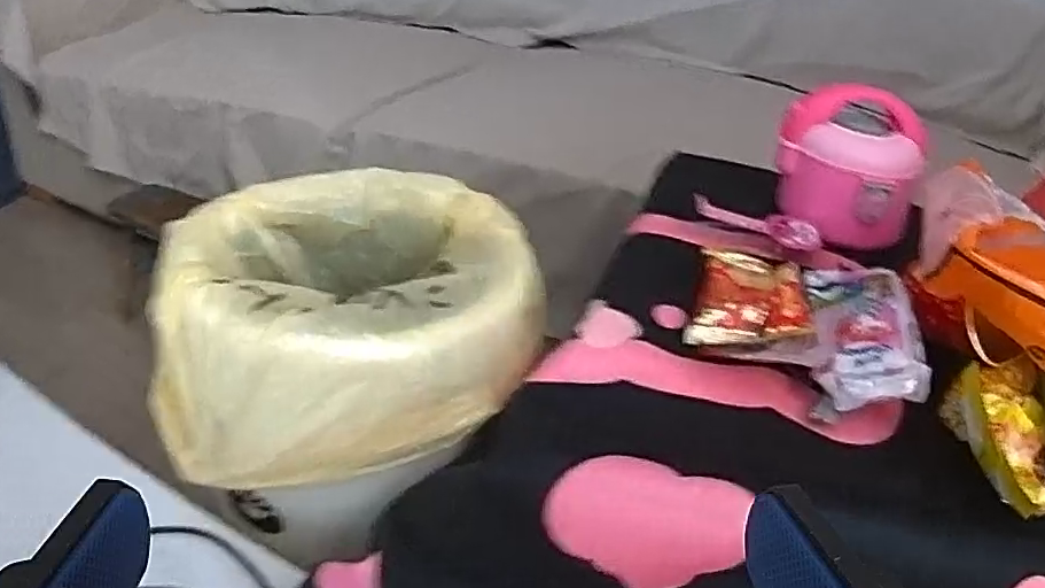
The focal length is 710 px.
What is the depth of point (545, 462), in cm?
31.3
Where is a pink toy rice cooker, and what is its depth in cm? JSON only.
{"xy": [851, 169], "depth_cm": 44.2}
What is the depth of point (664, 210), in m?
0.53
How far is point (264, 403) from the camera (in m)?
0.36
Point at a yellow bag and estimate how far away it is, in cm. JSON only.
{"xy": [346, 324], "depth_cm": 36.9}
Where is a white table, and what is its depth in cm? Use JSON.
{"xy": [8, 479], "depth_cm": 41.4}
